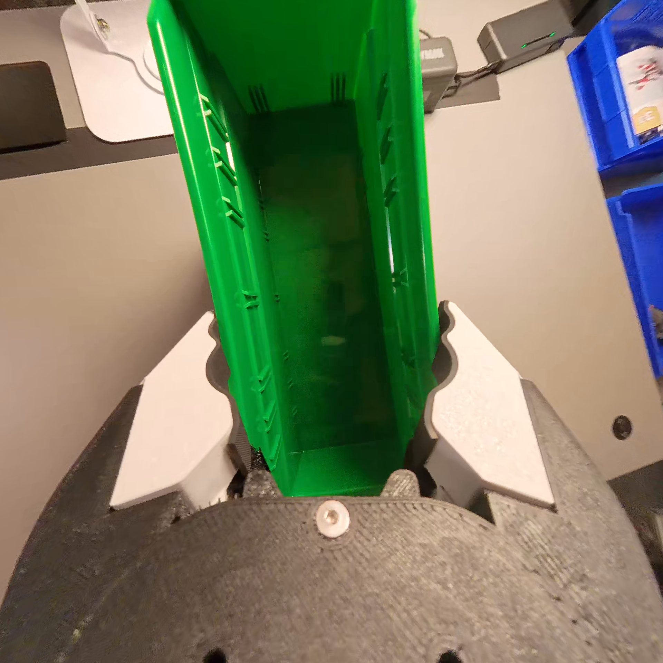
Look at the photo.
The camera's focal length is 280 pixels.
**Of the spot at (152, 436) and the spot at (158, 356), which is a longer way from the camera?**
spot at (158, 356)

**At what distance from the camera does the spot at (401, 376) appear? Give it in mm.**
174

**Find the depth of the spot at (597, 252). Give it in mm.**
410

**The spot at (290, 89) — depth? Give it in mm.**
181

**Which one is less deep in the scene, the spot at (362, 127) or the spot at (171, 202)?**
spot at (362, 127)

